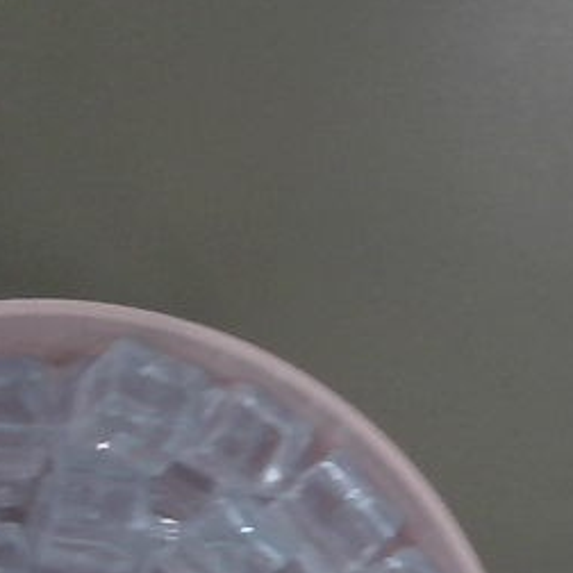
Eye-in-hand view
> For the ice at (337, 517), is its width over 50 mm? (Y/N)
N.
